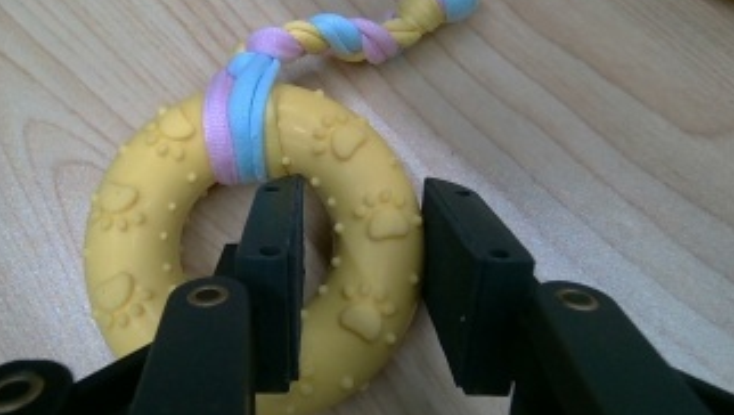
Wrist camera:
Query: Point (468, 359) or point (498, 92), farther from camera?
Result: Comparing how far point (468, 359) and point (498, 92) are from the camera, the farther is point (498, 92).
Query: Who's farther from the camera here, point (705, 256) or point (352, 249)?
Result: In terms of distance to the camera, between point (705, 256) and point (352, 249) the larger belongs to point (705, 256).
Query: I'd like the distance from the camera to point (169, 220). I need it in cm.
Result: The camera depth at point (169, 220) is 9.0 centimeters.
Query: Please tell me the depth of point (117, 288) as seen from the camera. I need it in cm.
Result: The picture puts point (117, 288) at a depth of 8.0 centimeters.
